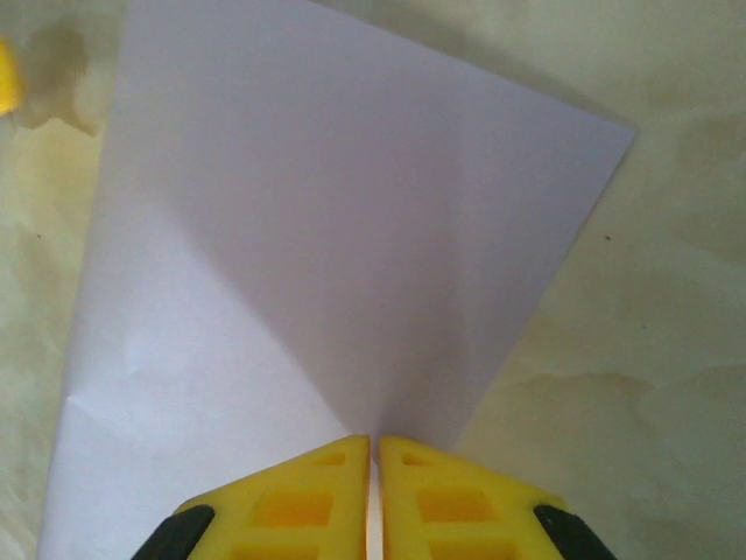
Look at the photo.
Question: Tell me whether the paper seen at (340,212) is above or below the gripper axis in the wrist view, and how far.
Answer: Up by 4.6 cm

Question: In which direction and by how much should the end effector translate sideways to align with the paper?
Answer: Left by 0.7 cm

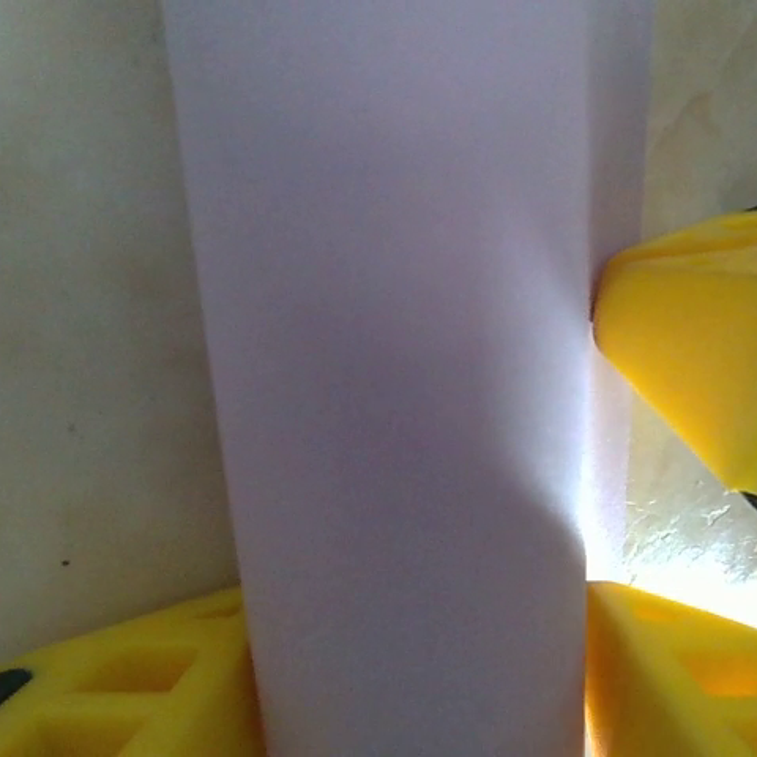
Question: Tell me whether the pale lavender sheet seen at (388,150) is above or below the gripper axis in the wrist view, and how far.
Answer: Up by 6.6 cm

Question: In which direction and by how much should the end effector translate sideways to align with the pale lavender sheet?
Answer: Left by 0.5 cm

